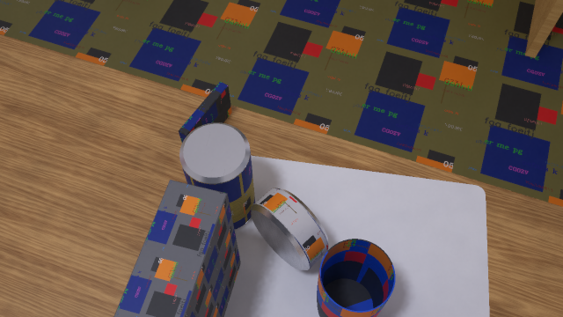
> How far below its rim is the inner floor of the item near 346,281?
10.0 centimeters
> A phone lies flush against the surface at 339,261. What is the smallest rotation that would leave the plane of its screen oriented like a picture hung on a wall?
2°
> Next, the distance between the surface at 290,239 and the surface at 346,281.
9.6 centimeters
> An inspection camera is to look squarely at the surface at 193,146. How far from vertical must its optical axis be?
0°
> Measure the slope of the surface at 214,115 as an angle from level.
90°
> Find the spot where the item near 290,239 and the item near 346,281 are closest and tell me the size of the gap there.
1.4 centimeters
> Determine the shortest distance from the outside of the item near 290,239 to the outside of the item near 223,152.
0.6 centimeters
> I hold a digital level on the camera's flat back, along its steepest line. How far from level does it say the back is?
30°
